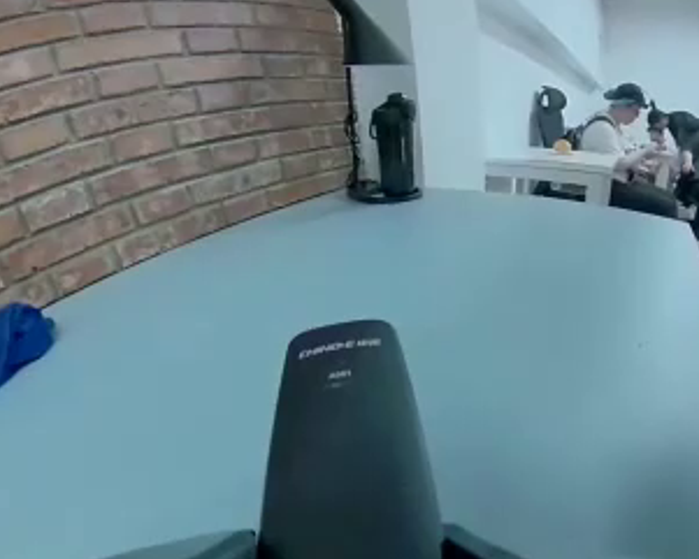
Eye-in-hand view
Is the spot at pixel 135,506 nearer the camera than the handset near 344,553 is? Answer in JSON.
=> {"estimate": false}
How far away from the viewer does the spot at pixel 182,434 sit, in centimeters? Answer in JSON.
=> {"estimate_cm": 19.6}
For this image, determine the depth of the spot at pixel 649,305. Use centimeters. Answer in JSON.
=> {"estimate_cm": 27.7}
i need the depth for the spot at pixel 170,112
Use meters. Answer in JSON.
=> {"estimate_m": 0.601}
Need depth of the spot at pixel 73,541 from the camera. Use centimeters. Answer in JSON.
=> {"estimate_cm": 12.4}
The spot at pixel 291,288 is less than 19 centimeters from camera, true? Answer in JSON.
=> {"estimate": false}
